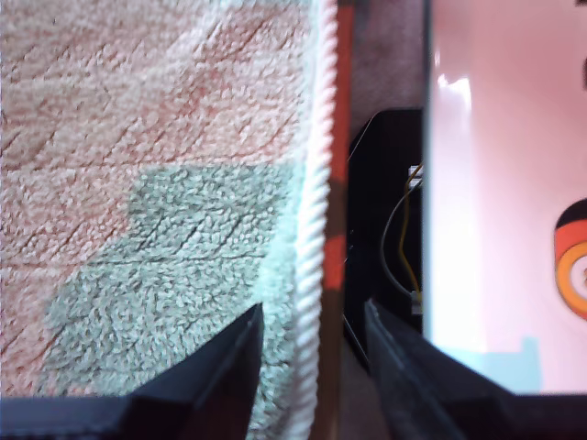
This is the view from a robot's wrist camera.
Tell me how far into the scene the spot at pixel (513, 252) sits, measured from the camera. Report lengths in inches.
6.1
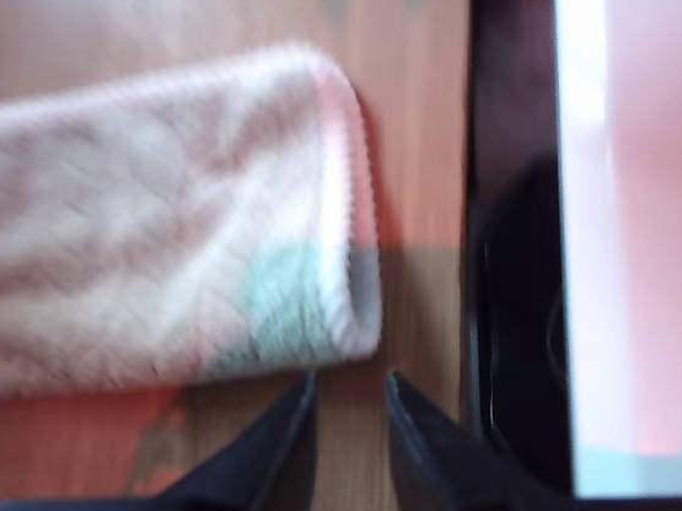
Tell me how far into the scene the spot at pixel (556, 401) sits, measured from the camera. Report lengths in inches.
7.3
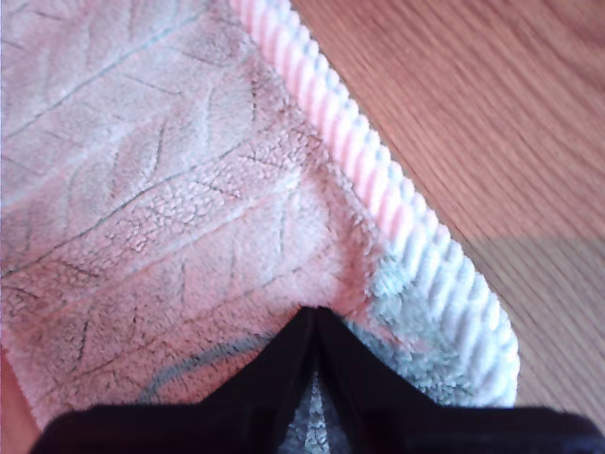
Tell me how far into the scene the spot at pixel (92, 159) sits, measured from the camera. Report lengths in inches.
5.6
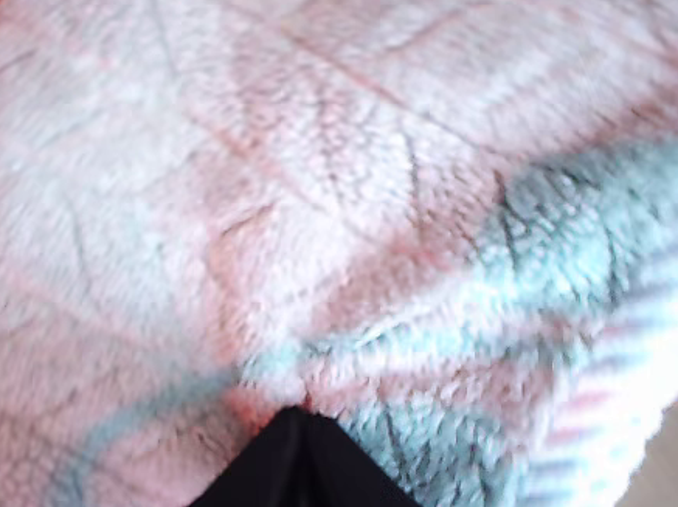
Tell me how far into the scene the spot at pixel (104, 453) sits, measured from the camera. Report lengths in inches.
5.0
